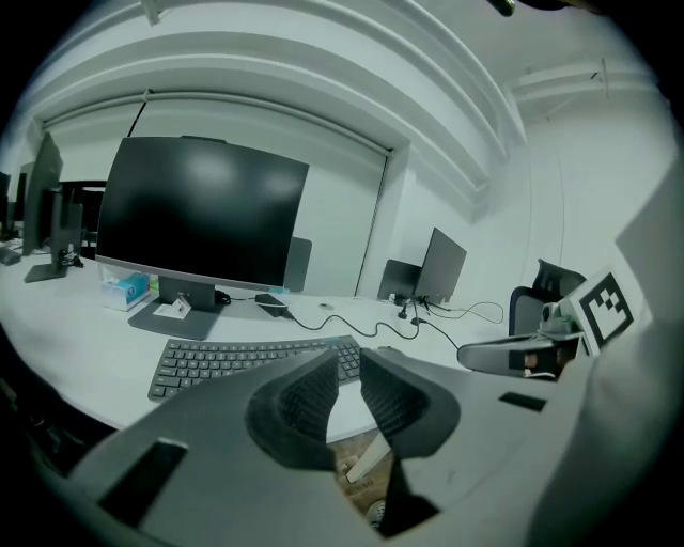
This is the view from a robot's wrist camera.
**How far away from the viewer does the spot at pixel (405, 138) sit? Round it. Tell me briefly.**
Somewhere near 82 cm.

**does the keyboard near (251, 362) exceed 40 cm in distance from the camera
Return a boolean.**
False

**How far away from the viewer does the spot at pixel (330, 305) sit? Round it. Answer in a sentence.**
I'd say 69 cm.

**Does the spot at pixel (449, 331) fall at a range of less than 90 cm from the camera? Return a boolean.**
True

**Compute the norm of the vector from the spot at pixel (449, 331) to the keyboard near (251, 362). Round it. Answer in a sentence.**
They're about 79 cm apart.

